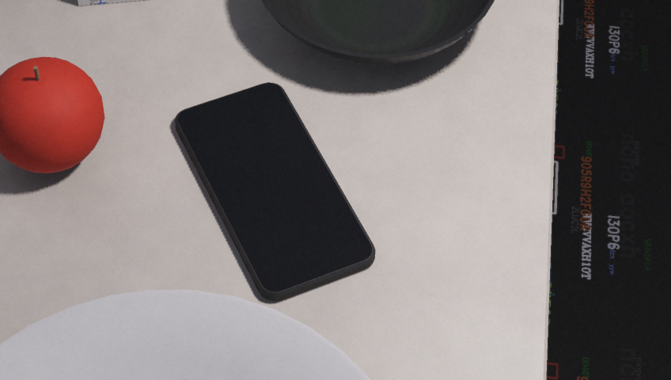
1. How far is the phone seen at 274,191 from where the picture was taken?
88.9 centimeters
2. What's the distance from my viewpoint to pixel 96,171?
90.5 centimeters
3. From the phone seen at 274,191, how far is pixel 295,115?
6.1 centimeters
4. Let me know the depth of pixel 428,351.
83.5 centimeters
